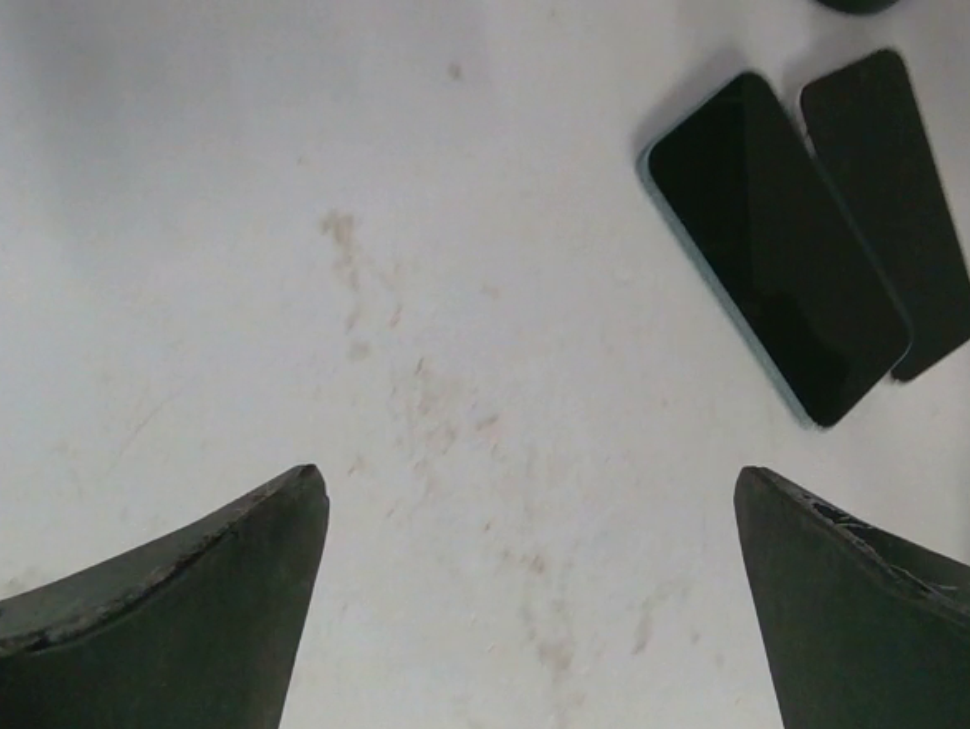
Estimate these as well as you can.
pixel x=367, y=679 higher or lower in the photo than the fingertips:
Lower.
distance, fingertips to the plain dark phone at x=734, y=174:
20 centimeters.
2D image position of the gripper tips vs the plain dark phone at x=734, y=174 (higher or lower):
Lower.
